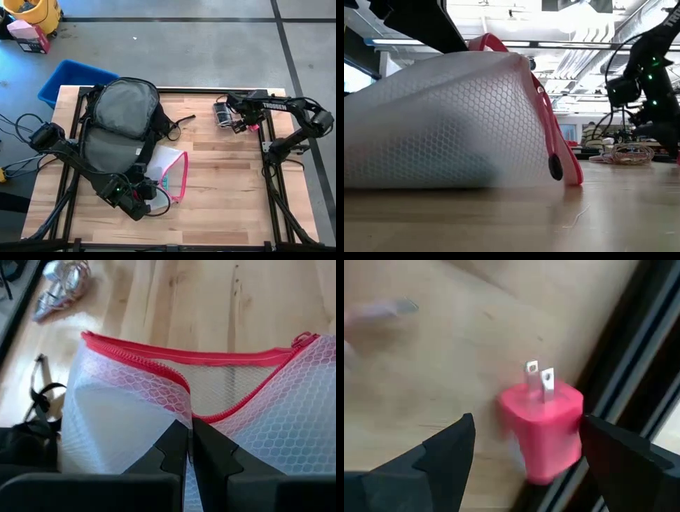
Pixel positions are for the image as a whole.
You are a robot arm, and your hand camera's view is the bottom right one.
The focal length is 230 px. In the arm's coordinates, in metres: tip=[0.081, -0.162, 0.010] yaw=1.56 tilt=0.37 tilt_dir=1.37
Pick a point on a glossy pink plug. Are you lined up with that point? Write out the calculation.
Glossy pink plug: pixel (545, 428)
Going straight down, the gripper lands at: (530, 425)
Gap right in the image: about 0.001 m
Gap up in the image: about 0.005 m
Image right, in the arm's axes = (cos(yaw), sin(yaw)) = (cos(1.56), sin(1.56)) = (0.011, 1.000)
Image up, in the arm's axes = (-sin(yaw), cos(yaw)) = (-1.000, 0.011)
Move = gap right * image right + gap up * image up = 0.001 * (0.011, 1.000) + 0.005 * (-1.000, 0.011) = (-0.005, 0.001) m
New position = tip + move = (0.081, -0.162) + (-0.005, 0.001) = (0.076, -0.161) m
Length of the move = sqrt((-0.005)^2 + 0.001^2) = 0.005 m
Lined up (within 0.02 m)? 0.005 < 0.02, so yes
